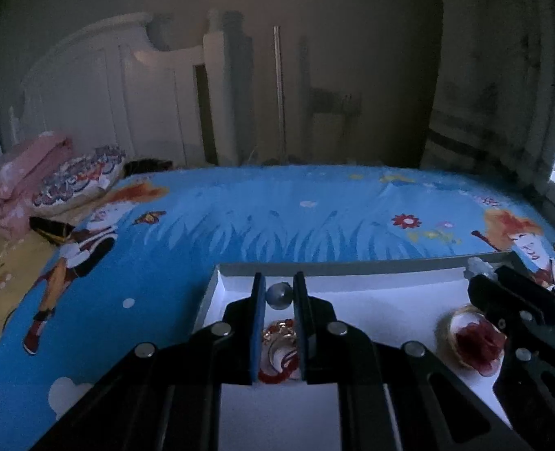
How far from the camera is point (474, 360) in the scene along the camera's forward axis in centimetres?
11.8

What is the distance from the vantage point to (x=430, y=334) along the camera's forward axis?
154mm

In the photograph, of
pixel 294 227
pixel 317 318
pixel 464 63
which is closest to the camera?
pixel 317 318

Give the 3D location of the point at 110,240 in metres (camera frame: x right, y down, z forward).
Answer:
(-0.214, 0.021, 0.272)

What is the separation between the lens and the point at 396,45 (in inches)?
23.88

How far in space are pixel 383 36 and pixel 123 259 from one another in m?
0.91

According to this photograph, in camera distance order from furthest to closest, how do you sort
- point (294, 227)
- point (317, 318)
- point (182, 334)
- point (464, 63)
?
point (464, 63), point (294, 227), point (182, 334), point (317, 318)

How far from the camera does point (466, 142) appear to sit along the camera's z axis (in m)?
0.48

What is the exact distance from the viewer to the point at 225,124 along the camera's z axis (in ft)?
2.61

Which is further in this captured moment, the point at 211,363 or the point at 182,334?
the point at 182,334

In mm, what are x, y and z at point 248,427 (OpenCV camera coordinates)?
(-18, 122, 115)

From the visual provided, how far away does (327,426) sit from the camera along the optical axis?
113 millimetres

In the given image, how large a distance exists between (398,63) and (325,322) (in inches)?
35.10

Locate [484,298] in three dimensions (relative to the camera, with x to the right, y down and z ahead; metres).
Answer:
(0.112, 0.040, 0.097)

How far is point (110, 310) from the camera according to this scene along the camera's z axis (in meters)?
0.19

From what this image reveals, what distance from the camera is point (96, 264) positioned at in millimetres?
238

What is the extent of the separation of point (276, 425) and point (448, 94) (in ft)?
2.42

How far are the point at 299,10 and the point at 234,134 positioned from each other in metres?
0.50

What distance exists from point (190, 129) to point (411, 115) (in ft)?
2.59

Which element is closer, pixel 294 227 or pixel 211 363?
pixel 211 363

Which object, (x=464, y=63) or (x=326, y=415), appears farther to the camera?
(x=464, y=63)

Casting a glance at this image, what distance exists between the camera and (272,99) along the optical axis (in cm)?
76.9

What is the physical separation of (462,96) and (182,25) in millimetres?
897
